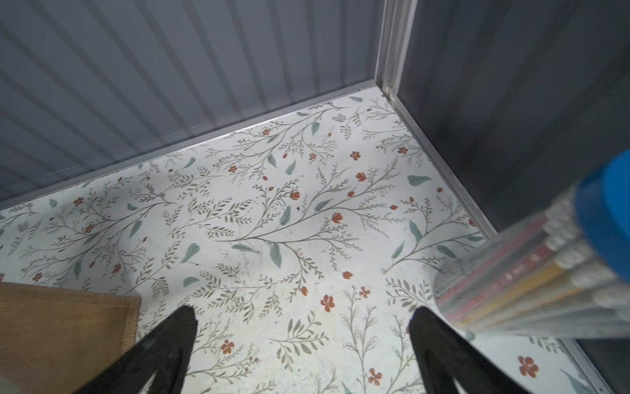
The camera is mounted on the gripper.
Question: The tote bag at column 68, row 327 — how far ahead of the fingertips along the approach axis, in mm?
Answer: Still 81 mm.

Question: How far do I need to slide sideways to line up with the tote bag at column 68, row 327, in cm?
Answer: Looks like 24.7 cm to the left.

